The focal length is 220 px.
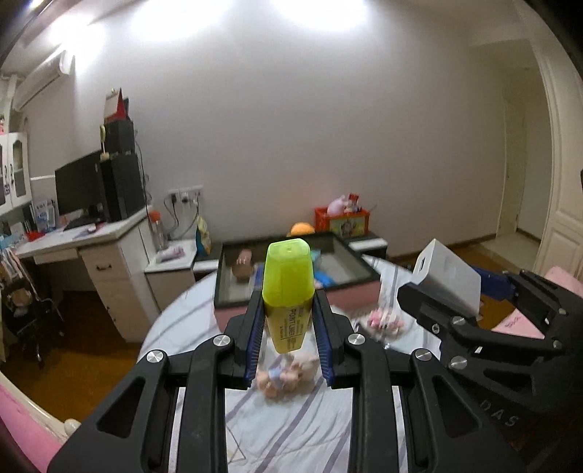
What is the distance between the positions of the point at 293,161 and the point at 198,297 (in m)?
1.19

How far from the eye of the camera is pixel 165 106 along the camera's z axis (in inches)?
43.48

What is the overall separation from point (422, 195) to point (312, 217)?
1037 millimetres

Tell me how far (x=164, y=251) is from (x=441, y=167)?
2.34 meters

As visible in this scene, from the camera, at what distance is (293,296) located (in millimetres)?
105

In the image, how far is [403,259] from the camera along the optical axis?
186.6 cm

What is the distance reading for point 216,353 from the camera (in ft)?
0.23

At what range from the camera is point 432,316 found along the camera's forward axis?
95mm

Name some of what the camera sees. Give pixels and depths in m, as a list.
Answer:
- yellow highlighter (289, 295): 0.105 m

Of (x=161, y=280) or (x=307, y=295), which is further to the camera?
(x=161, y=280)

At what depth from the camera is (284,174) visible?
4.687 ft

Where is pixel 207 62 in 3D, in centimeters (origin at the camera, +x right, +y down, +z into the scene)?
(-50.9, -114.9, 104.4)

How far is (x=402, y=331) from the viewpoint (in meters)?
0.30

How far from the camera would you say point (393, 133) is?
1447 mm

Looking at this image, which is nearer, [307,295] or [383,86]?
[307,295]

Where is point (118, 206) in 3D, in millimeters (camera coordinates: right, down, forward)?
(-923, -186, 975)

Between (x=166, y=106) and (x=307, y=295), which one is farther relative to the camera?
(x=166, y=106)

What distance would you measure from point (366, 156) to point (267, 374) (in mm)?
1589
